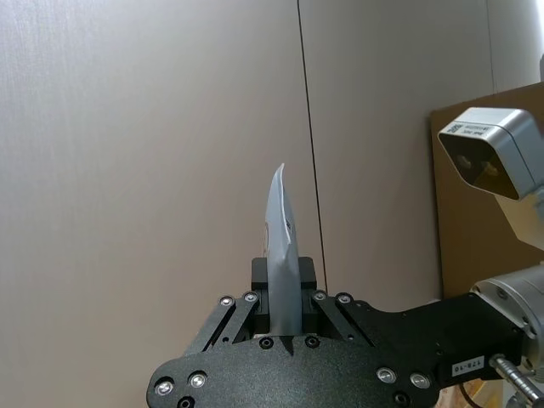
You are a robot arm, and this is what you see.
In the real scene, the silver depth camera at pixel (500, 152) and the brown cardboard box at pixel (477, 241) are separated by 782 mm, point to point.
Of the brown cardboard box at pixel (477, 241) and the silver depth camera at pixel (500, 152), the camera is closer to the silver depth camera.
